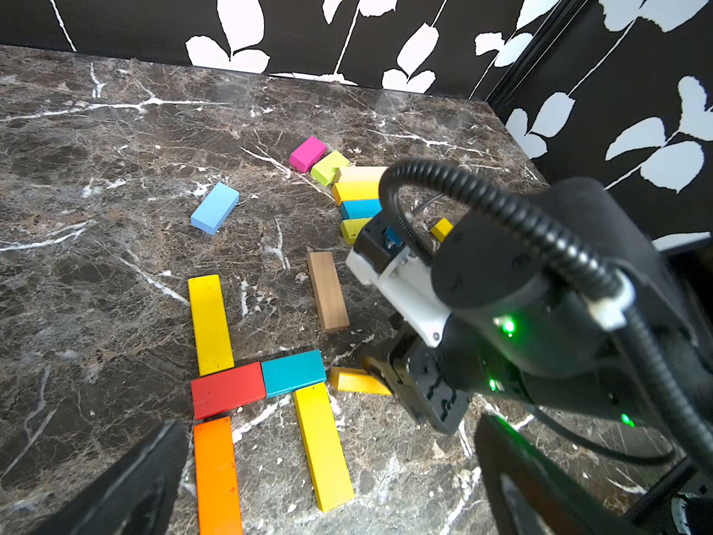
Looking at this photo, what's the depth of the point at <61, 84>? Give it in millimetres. 342 mm.
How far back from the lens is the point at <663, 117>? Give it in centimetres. 59.6 cm.
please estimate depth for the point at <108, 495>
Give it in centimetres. 6.0 cm.
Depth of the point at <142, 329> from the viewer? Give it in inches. 10.3 in.
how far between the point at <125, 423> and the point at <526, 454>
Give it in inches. 11.1 in.
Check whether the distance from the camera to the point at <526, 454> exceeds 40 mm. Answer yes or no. Yes.
